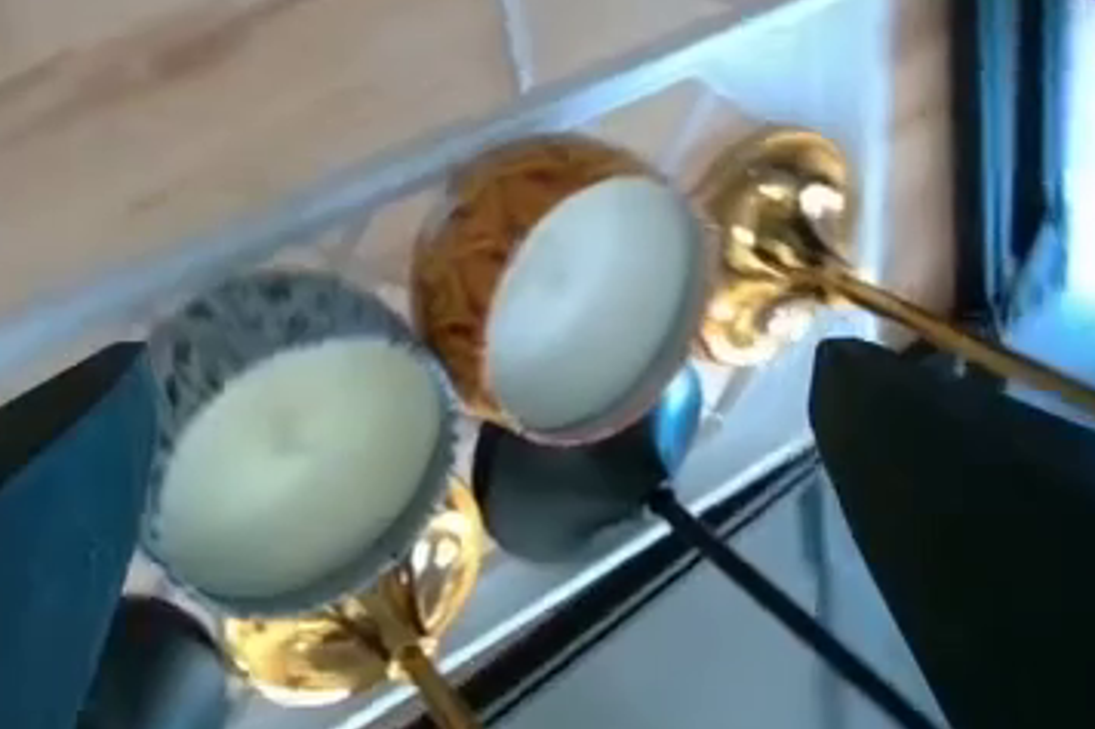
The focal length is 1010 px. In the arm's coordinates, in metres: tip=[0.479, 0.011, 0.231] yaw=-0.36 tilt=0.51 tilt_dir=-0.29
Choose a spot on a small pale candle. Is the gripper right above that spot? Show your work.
Small pale candle: at (589, 312)
Going straight down, the gripper lands at: (68, 70)
Error right in the image ~ 0.066 m
Error up in the image ~ -0.030 m
Image right, in the arm's axes = (cos(yaw), sin(yaw)) = (cos(-0.36), sin(-0.36)) = (0.936, -0.352)
Image up, in the arm's axes = (-sin(yaw), cos(yaw)) = (0.352, 0.936)
Move = error right * image right + error up * image up = 0.066 * (0.936, -0.352) + (-0.030) * (0.352, 0.936) = (0.051, -0.051) m
New position = tip + move = (0.479, 0.011) + (0.051, -0.051) = (0.530, -0.040) m
Length of the move = sqrt(0.051**2 + (-0.051)**2) = 0.072 m
Lined up (within 0.02 m)? 0.072 >= 0.02, so no
